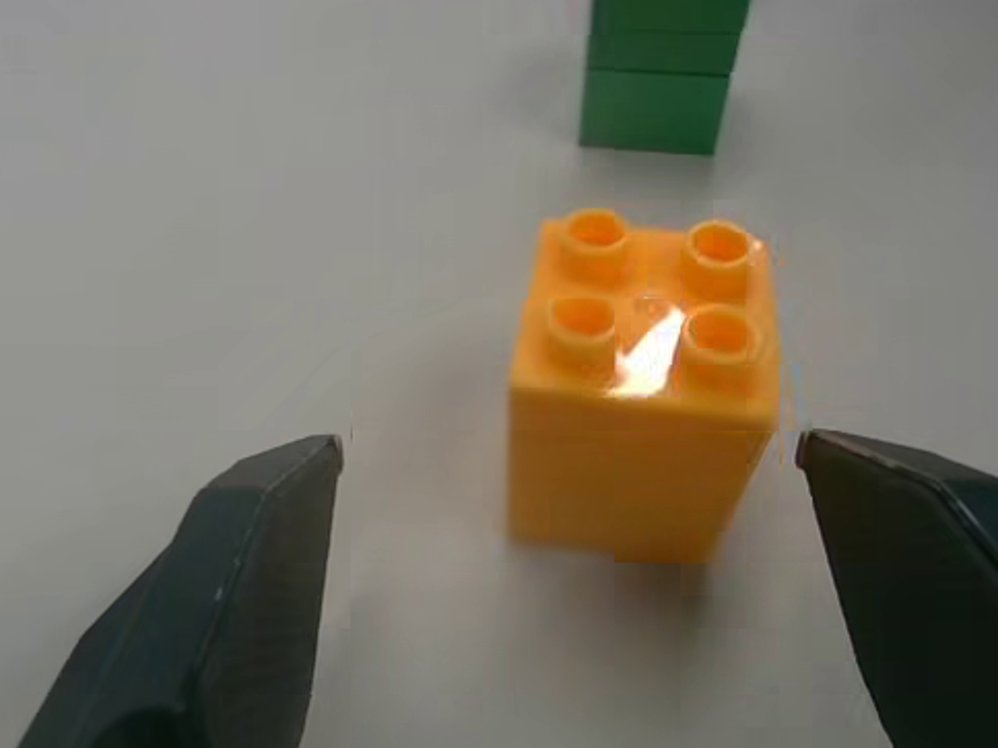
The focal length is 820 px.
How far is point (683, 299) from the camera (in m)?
0.102
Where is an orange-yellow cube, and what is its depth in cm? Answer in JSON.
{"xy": [644, 371], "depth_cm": 9.4}
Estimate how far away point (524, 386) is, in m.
0.094
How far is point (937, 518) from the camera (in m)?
0.072
